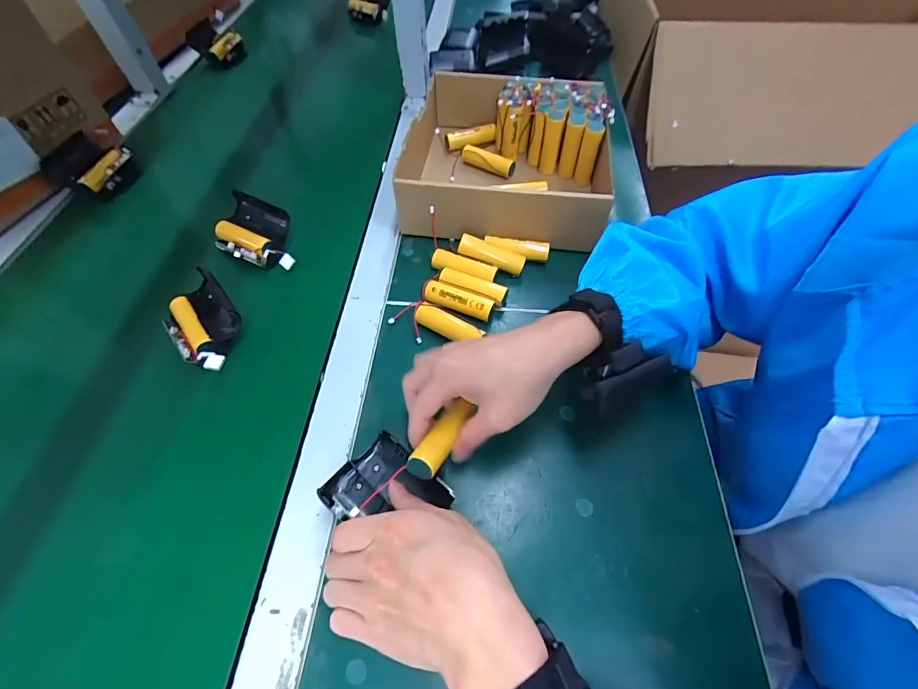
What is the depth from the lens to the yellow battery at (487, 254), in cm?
43.3
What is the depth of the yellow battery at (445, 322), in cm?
39.8
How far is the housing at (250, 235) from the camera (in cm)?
45.2
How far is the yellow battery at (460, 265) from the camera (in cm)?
43.6
